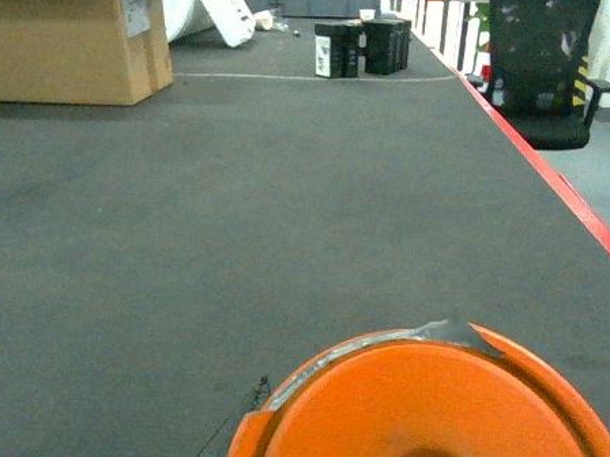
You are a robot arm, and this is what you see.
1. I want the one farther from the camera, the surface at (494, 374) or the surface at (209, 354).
The surface at (209, 354) lies farther out.
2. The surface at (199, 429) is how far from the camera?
Roughly 37.5 cm from the viewpoint.
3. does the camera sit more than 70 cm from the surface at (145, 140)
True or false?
True.
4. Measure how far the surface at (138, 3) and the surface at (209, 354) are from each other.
Roughly 99.8 cm in a straight line.
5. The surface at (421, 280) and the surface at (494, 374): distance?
roughly 50.5 cm
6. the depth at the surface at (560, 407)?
Around 6.4 cm.
